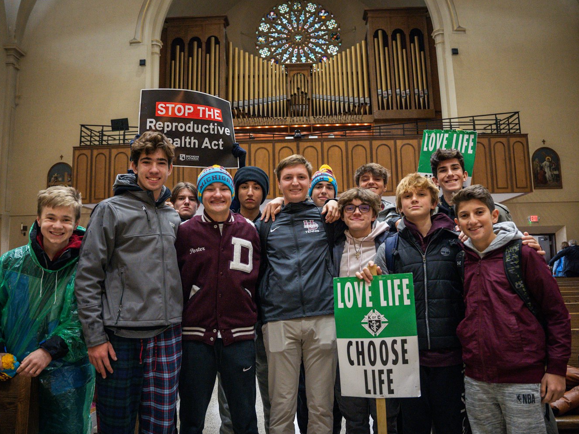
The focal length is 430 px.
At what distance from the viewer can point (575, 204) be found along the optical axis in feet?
36.9

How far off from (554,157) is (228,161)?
10901 mm

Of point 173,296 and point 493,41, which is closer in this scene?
point 173,296

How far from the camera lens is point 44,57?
12.0m

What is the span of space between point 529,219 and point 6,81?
14536 mm

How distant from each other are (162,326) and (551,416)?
5.72 feet

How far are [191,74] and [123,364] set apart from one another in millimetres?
11692

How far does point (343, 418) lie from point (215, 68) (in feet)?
36.6

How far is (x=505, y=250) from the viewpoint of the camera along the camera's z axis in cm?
190

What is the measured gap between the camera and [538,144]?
11377 millimetres

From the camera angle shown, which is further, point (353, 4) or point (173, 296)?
point (353, 4)

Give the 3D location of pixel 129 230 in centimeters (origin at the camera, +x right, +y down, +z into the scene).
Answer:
(-76, 7, 201)

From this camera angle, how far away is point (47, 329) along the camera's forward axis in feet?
6.07

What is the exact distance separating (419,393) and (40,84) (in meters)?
13.4

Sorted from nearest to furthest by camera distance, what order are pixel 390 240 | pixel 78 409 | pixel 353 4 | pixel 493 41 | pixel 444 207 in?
pixel 78 409
pixel 390 240
pixel 444 207
pixel 493 41
pixel 353 4

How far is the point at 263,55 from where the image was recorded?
14.8m

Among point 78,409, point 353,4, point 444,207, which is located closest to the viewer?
point 78,409

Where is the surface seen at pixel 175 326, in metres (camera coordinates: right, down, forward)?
(-0.54, 0.52, 2.01)

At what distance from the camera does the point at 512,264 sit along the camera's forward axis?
1.86 metres

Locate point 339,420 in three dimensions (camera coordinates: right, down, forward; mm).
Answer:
(313, 1282, 2676)

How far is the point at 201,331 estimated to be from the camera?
2.02 metres

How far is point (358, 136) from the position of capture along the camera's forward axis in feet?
33.7
